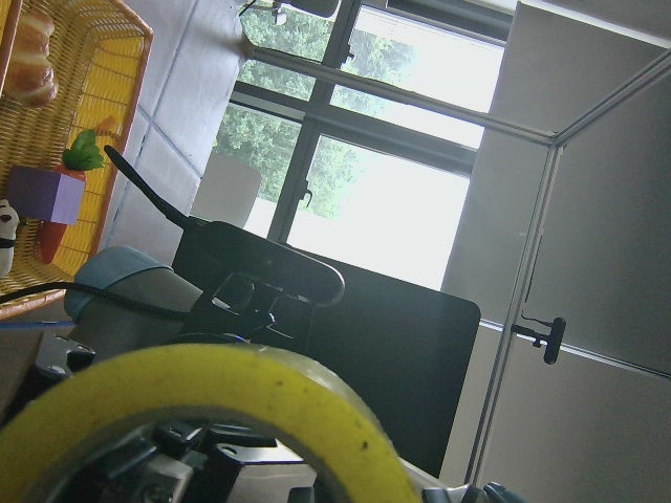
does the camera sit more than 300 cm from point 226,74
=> No
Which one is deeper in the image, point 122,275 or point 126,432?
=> Point 122,275
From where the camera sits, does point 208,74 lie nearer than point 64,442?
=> No
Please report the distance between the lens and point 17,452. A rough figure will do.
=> 12 cm
